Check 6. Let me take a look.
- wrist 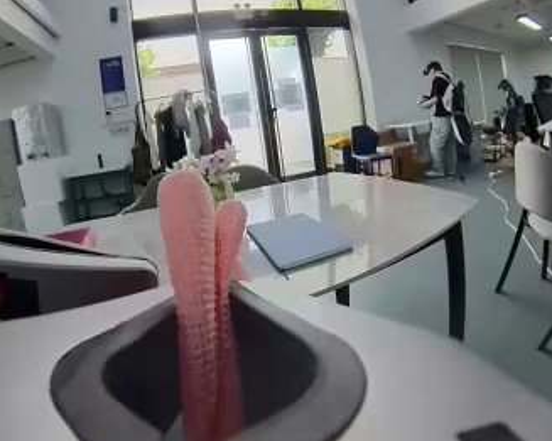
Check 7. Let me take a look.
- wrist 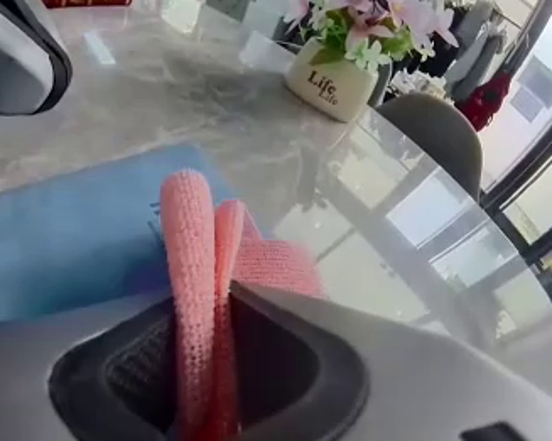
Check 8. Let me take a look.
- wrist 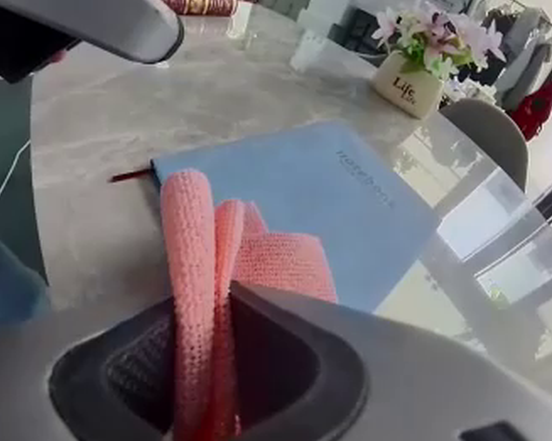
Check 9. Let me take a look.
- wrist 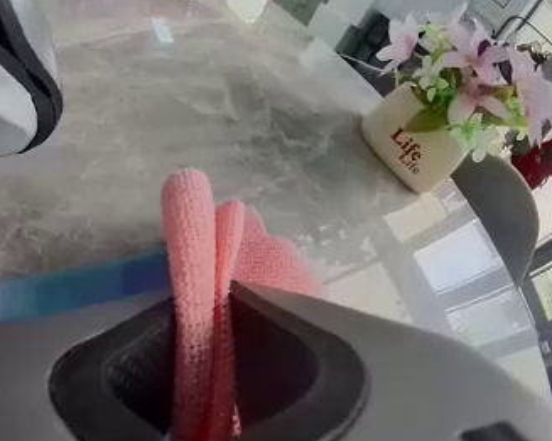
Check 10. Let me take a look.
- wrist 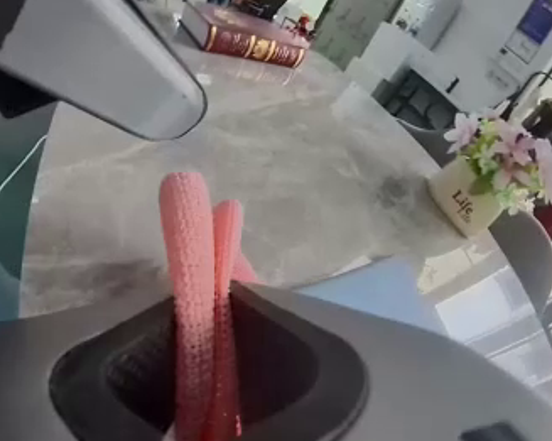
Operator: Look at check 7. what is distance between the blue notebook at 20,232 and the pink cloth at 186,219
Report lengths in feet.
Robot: 0.3 feet
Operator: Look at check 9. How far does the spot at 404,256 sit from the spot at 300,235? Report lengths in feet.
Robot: 0.4 feet
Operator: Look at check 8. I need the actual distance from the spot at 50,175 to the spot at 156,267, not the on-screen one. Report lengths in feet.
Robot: 0.3 feet
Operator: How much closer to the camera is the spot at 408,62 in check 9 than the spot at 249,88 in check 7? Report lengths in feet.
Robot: 0.2 feet
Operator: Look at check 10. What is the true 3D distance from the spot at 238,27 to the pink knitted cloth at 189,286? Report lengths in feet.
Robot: 1.4 feet
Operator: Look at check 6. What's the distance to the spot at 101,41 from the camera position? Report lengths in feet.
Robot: 7.1 feet
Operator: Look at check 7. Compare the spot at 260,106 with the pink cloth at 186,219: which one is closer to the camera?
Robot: The pink cloth at 186,219
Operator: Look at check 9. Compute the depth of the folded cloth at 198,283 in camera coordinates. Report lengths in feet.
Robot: 0.3 feet
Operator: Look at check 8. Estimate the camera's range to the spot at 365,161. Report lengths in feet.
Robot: 0.8 feet
